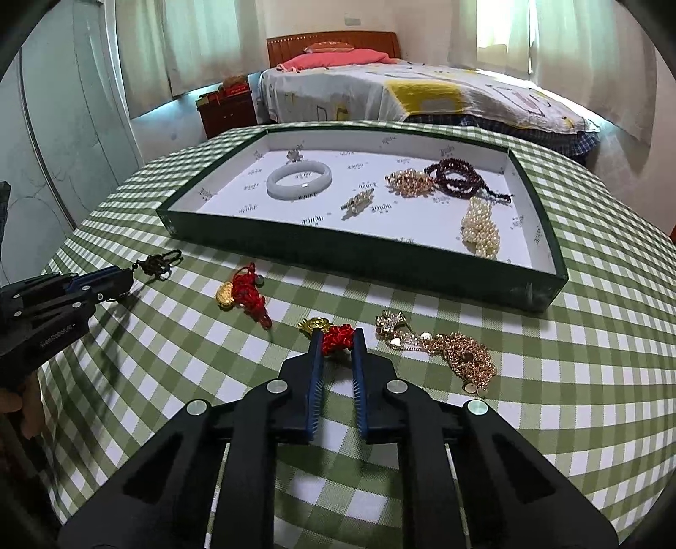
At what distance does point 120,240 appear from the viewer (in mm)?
248

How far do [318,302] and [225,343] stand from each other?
0.06 m

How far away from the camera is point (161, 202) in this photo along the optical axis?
29.3 cm

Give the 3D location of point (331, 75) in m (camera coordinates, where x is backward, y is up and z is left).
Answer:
(-0.654, 0.626, 0.021)

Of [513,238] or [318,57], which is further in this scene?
[318,57]

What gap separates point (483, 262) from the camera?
0.12 meters

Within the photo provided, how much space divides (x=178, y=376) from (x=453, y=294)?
0.581 feet

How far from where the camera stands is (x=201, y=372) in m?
0.13

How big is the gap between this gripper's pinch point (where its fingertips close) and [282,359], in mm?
34

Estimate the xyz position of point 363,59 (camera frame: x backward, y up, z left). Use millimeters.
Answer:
(-1583, 1732, -207)

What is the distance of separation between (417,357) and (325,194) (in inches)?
6.83

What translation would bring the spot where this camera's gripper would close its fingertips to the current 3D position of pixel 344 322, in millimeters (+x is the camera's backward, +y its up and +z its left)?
(-19, 8, -3)

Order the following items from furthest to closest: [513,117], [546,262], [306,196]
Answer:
[513,117]
[306,196]
[546,262]

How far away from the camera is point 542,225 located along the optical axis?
0.15 meters

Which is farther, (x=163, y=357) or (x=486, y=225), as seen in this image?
(x=486, y=225)

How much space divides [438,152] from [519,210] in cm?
12.6

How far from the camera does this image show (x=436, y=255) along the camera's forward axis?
13.1 cm

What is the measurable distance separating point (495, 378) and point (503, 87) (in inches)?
49.32

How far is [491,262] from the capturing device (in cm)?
12.0

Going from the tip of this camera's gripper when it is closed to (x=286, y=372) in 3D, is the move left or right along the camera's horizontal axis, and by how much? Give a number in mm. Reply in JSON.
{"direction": "left", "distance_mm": 19}

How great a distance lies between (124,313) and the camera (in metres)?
0.17

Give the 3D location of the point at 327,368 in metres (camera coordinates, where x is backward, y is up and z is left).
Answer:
(-0.130, -0.050, 0.006)

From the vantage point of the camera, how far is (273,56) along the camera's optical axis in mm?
1682

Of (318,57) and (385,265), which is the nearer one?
(385,265)

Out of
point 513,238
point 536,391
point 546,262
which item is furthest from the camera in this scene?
point 513,238

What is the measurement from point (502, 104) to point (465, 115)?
0.639 ft

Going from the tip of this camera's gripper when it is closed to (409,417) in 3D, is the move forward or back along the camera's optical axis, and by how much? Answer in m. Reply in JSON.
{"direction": "back", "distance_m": 0.069}
